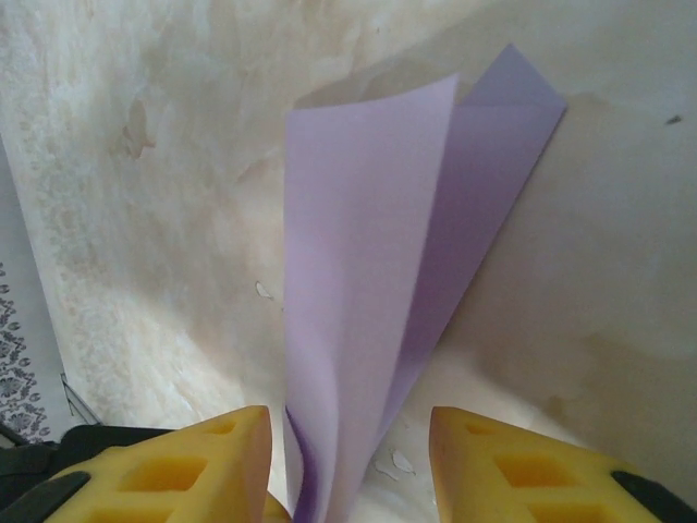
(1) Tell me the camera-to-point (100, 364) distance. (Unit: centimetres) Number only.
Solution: 43.8
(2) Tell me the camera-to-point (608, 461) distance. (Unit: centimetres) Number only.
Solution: 6.7
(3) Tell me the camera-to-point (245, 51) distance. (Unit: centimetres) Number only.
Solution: 14.5
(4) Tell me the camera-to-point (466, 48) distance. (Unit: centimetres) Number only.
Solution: 9.0
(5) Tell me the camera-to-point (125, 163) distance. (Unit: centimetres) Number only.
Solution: 25.4
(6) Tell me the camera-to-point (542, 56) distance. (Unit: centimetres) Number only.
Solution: 7.9
